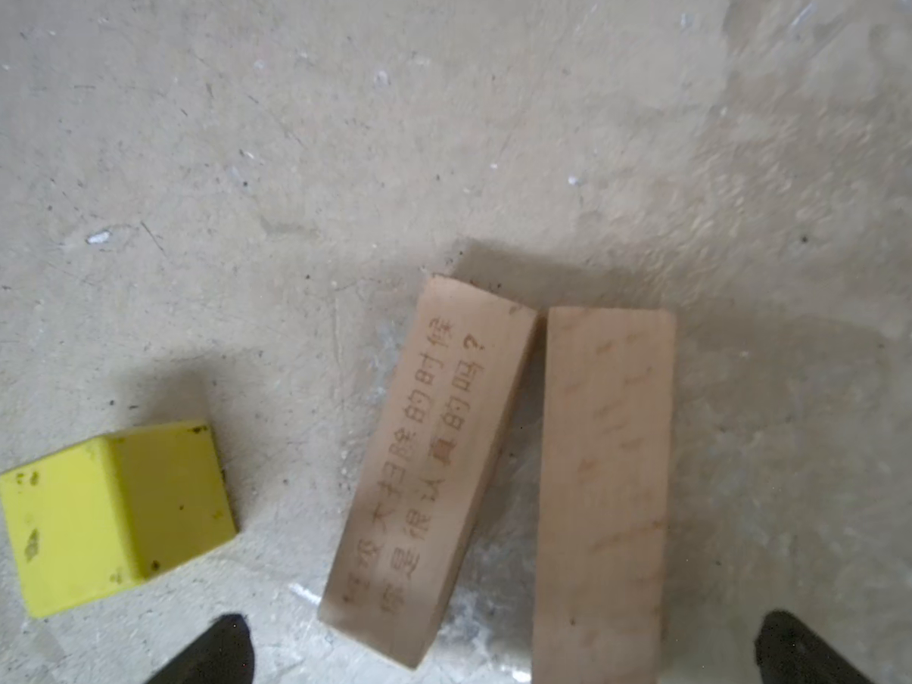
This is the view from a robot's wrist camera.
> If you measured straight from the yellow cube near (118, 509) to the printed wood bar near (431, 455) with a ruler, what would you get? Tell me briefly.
About 0.063 m apart.
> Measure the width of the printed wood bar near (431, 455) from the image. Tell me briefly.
About 0.026 m.
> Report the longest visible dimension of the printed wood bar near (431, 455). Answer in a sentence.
I make the printed wood bar near (431, 455) about 0.074 m.
